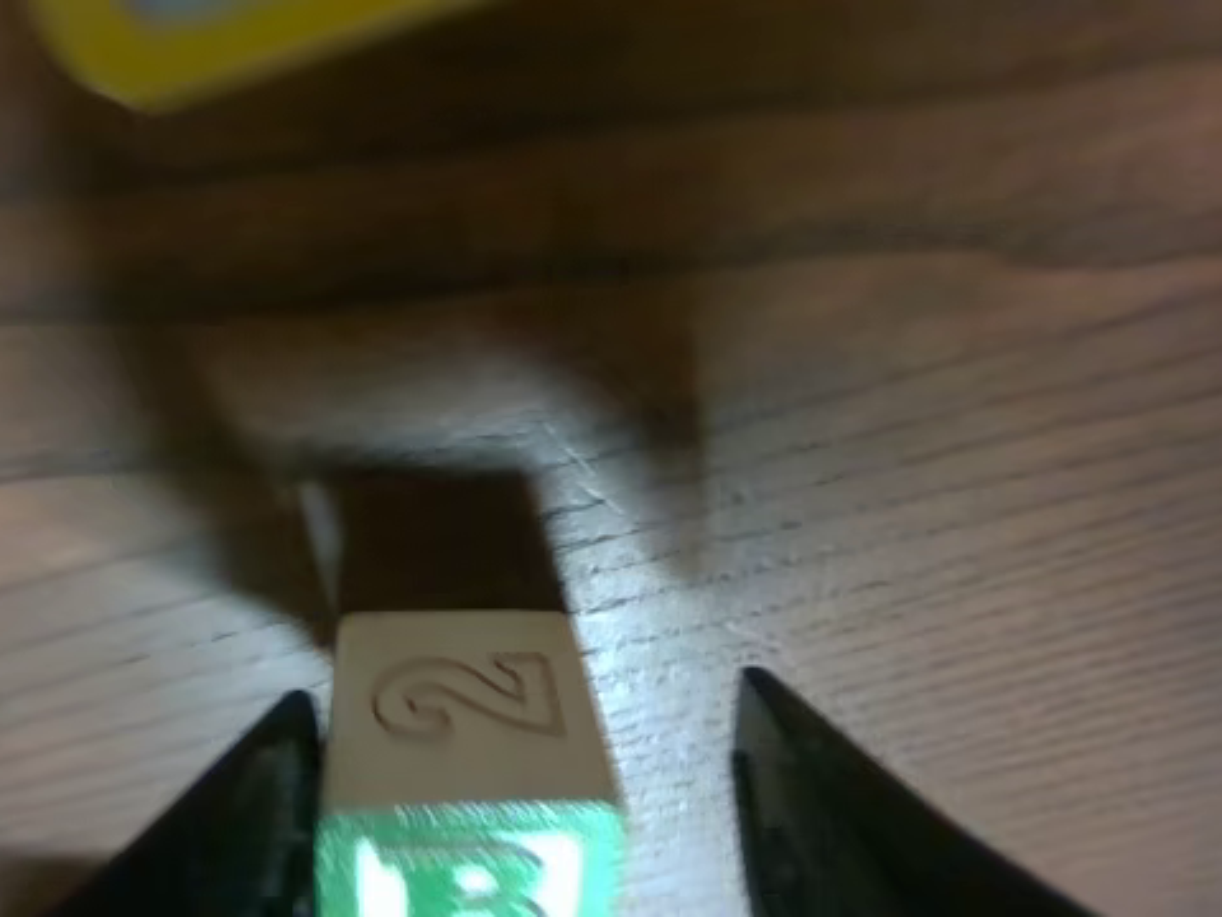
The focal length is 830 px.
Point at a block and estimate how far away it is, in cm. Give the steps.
Location: (469, 818)
Opposite edges: (327, 764), (609, 764)
Apparent size = 609 - 327 = 282 px
Real size ~ 3.0 cm
Distance from the camera = focal length * real size / apparent size = 830 * 3.0 / 282 = 8.8 cm
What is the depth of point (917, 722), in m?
0.123
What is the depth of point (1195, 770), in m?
0.134
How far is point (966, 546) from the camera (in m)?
0.109
